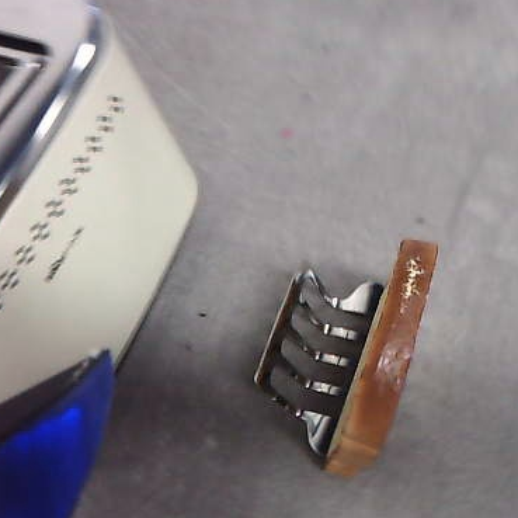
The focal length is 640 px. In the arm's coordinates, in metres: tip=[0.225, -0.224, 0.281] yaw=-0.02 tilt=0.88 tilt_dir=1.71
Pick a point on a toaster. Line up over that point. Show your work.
Toaster: at (34, 180)
Spot straight below the gripper: (421, 515)
Error right in the image ≈ -0.160 m
Error up in the image ≈ 0.131 m
Image right, in the arm's axes = (cos(yaw), sin(yaw)) = (cos(-0.02), sin(-0.02)) = (1.000, -0.020)
Image up, in the arm's axes = (-sin(yaw), cos(yaw)) = (0.020, 1.000)
Move = error right × image right + error up × image up = -0.160 × (1.000, -0.020) + 0.131 × (0.020, 1.000) = (-0.157, 0.134) m
Goal = tip + move = (0.225, -0.224) + (-0.157, 0.134) = (0.068, -0.090) m
Length of the move = √((-0.157)² + 0.134²) = 0.206 m
Lined up before moving (within 0.02 m)? 0.206 ≥ 0.02, so no
